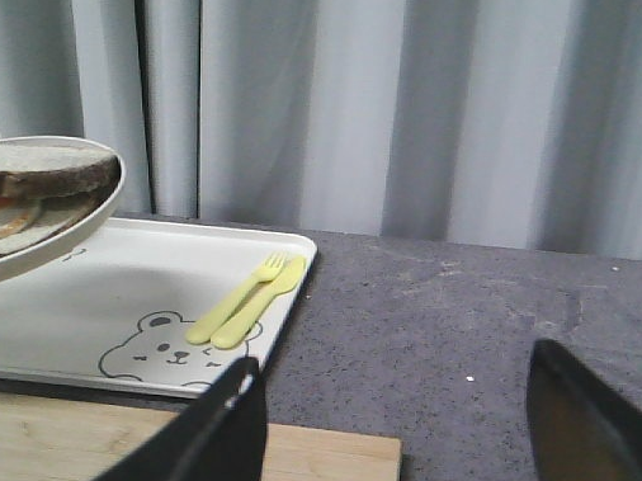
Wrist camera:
> A puck slides from the round white plate at 8,267 horizontally toward the left border of the image. Will it go over the image's central vertical line?
No.
> To move the sandwich at 45,188 farther from the frame's centre, would a right or left pan of the camera help?
Right.
> To extend this photo's scene beyond the gripper, continuing away from the sandwich at 45,188, should I add canvas on the left or right edge?
Right.
> Should someone behind the camera, looking the same way, grab the round white plate at 8,267 with their left or right hand if they want to reach across their body?
Right.
